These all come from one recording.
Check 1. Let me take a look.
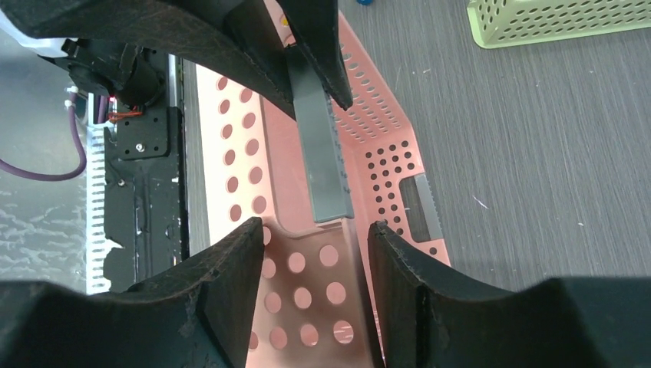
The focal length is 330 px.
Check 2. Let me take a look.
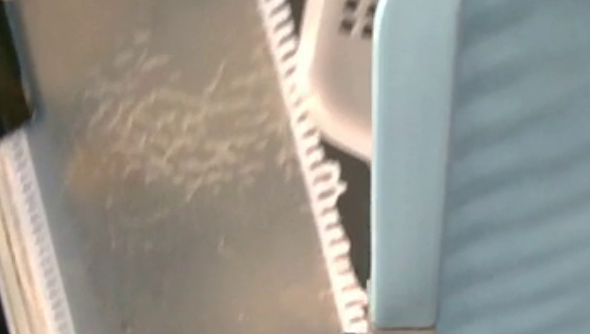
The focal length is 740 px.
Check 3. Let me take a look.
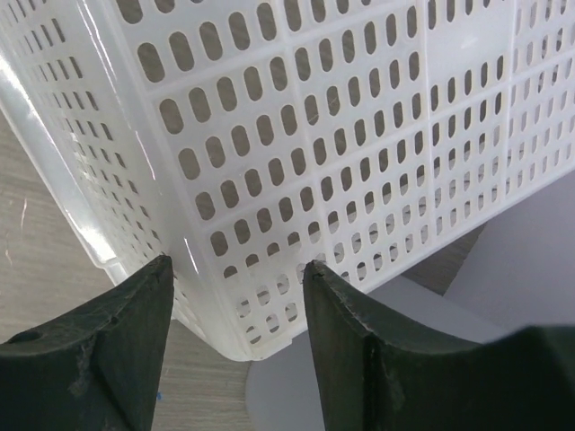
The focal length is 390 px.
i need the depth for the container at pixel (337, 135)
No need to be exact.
15 cm
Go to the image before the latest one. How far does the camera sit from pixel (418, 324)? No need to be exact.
11 cm
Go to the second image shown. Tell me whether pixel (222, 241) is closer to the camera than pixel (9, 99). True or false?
true
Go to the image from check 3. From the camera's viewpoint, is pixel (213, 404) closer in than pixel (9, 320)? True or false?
false
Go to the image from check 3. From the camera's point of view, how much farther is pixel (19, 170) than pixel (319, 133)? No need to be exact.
4 cm
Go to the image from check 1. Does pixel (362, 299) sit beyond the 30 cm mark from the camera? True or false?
false
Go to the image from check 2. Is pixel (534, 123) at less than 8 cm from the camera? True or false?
false
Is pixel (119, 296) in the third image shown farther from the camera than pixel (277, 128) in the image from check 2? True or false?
false
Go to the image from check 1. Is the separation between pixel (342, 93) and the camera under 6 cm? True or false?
false
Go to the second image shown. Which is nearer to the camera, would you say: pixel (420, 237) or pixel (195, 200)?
pixel (420, 237)
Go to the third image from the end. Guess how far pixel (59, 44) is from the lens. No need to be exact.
30 cm
